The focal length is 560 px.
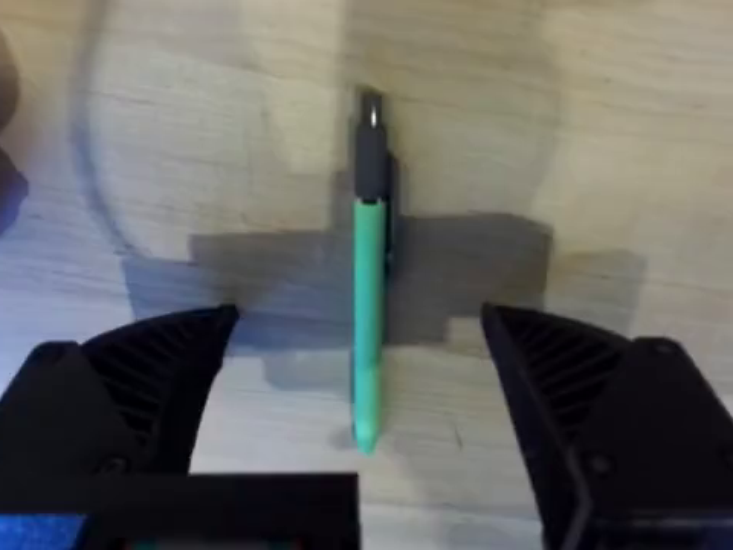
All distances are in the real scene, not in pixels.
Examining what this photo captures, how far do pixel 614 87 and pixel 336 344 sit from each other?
0.13 m

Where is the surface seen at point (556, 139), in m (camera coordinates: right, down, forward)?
(0.061, -0.044, 0.182)

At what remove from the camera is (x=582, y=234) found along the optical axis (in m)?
0.20

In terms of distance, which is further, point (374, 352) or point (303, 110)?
point (374, 352)

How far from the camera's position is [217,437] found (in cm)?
23.6

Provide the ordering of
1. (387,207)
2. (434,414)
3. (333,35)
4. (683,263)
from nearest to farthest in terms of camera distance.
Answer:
(333,35) → (387,207) → (683,263) → (434,414)

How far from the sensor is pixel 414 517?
26.7 centimetres

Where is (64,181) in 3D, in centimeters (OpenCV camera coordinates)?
(-9.8, -3.1, 17.9)

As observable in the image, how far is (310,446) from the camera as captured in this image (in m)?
0.24

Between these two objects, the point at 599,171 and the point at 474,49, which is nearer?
the point at 474,49

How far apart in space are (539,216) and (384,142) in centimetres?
6.2

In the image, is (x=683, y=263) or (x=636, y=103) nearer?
(x=636, y=103)

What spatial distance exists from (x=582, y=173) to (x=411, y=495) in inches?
6.38

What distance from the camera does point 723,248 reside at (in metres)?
0.20

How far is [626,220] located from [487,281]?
0.05 m

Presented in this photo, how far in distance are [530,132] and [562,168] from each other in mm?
17

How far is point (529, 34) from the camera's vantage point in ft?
0.54

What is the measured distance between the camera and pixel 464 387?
9.05 inches

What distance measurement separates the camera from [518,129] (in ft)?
0.59

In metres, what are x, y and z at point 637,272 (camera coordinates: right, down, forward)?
(0.099, -0.001, 0.207)

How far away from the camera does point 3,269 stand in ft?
0.63

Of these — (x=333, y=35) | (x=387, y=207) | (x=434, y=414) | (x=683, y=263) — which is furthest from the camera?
(x=434, y=414)

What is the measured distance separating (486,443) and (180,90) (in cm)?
18.6
